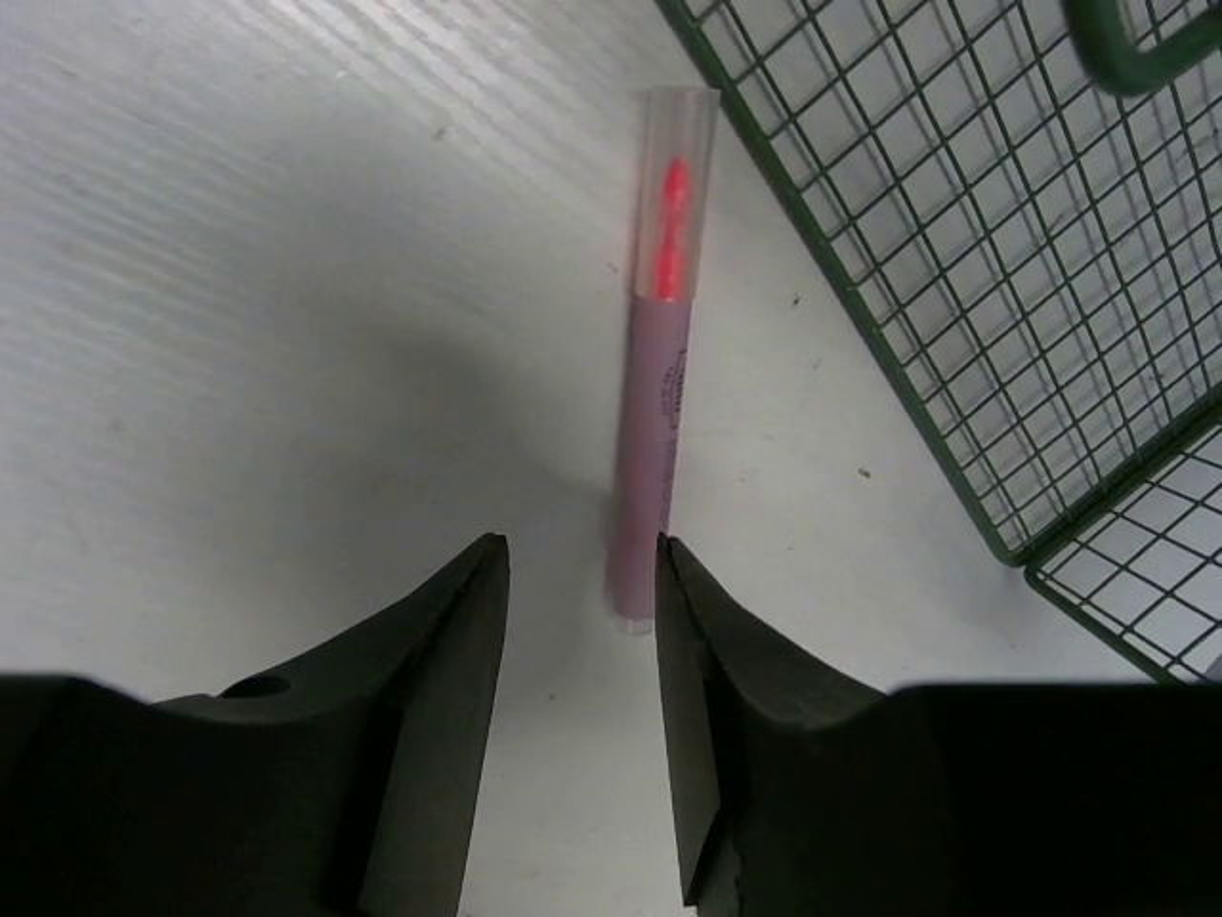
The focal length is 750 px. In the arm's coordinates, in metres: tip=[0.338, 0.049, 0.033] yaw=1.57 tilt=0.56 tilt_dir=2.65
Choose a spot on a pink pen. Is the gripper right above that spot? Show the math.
Pink pen: at (680, 115)
Spot straight below the gripper: (556, 506)
Gap right in the image ≈ 0.023 m
Gap up in the image ≈ 0.080 m
Image right, in the arm's axes = (cos(yaw), sin(yaw)) = (cos(1.57), sin(1.57)) = (0.001, 1.000)
Image up, in the arm's axes = (-sin(yaw), cos(yaw)) = (-1.000, 0.001)
Move = gap right × image right + gap up × image up = 0.023 × (0.001, 1.000) + 0.080 × (-1.000, 0.001) = (-0.080, 0.023) m
New position = tip + move = (0.338, 0.049) + (-0.080, 0.023) = (0.258, 0.072) m
Length of the move = √((-0.080)² + 0.023²) = 0.083 m
Lined up (within 0.02 m)? 0.083 ≥ 0.02, so no
